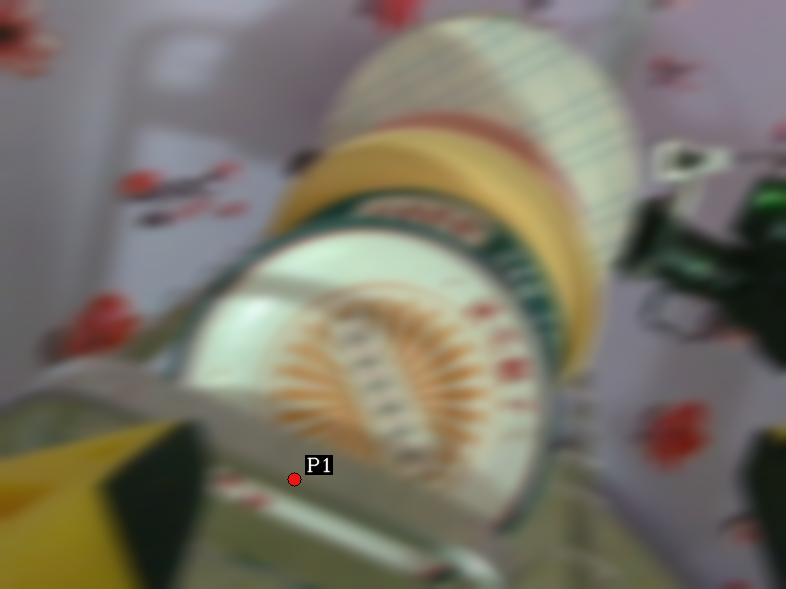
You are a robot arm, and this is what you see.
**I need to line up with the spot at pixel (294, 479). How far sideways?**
6.1 cm to the left

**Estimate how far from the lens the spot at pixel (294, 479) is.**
roughly 19.3 cm

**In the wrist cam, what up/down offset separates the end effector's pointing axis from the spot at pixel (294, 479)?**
9.3 cm down

